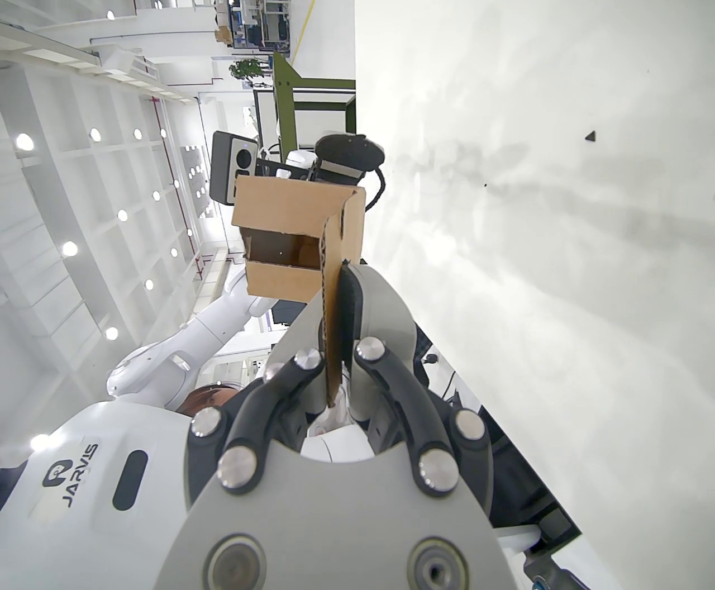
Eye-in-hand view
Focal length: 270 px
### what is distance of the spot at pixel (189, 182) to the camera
6085 millimeters

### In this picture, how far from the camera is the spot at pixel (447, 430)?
67 millimeters

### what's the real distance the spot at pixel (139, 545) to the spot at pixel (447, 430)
386 millimeters

